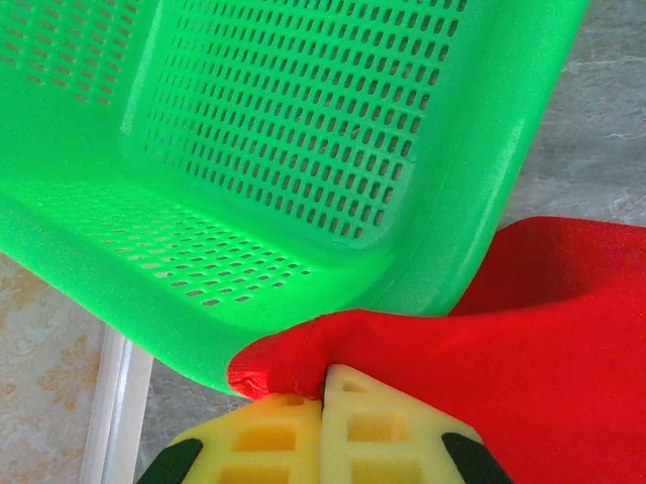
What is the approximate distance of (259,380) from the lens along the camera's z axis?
0.084m

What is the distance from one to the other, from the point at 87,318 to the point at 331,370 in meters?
0.282

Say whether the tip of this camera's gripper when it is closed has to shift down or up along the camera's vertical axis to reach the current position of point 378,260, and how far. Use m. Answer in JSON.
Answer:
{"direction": "up", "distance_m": 0.027}

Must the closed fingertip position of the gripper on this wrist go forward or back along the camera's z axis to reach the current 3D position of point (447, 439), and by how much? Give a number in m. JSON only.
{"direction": "back", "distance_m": 0.032}

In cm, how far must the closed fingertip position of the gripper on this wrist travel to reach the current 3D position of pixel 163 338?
5.2

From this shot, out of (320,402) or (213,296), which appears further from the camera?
(213,296)

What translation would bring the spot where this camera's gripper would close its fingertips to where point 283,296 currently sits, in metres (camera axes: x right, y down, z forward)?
(-0.014, -0.015, 0.053)

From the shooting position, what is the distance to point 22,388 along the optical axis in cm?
26.7

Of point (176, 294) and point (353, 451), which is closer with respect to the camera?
point (353, 451)

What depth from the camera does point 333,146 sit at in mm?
199

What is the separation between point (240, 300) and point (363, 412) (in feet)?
0.236

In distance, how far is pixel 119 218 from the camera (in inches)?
6.82

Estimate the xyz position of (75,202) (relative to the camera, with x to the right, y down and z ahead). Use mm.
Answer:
(-108, -18, 176)

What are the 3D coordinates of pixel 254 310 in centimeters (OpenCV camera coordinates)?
(-2.1, 2.2, 13.0)

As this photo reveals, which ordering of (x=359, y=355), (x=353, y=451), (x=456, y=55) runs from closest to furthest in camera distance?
(x=353, y=451) < (x=359, y=355) < (x=456, y=55)

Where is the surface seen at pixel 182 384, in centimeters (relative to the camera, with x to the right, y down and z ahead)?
(-8.0, 8.4, 23.4)

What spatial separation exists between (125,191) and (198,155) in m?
0.044

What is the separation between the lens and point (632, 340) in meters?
0.148

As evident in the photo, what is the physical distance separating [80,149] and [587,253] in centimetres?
26.0

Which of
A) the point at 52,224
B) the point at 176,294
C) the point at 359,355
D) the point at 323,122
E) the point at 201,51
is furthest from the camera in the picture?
the point at 201,51

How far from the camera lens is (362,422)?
71mm

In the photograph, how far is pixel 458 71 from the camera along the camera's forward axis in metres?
0.178

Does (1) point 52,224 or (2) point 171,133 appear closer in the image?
(1) point 52,224

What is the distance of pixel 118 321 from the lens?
0.123 m

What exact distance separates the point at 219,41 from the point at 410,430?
0.231 m

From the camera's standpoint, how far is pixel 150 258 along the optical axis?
14.4cm
